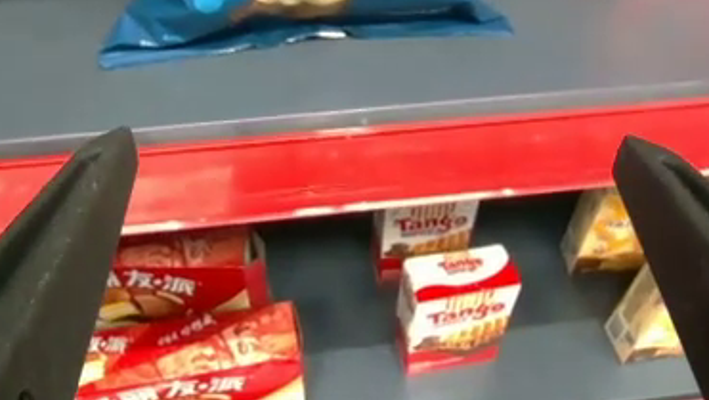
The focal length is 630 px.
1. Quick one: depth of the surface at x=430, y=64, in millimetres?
About 306 mm.
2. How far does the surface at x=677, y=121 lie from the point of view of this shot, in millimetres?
Roughly 301 mm.
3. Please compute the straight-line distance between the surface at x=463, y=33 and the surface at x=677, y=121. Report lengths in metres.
roughly 0.111 m
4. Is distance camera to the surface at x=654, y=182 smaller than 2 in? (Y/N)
N
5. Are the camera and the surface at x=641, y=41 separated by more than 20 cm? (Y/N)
Y
